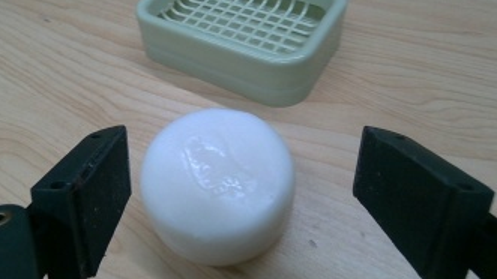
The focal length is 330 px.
Question: What's the round white soap bar's width? Answer in cm.
Answer: Roughly 6.0 cm

Question: Tell me how far into the scene the pale green slatted soap dish sits, measured from the camera. Answer in cm.
Answer: Roughly 22.2 cm

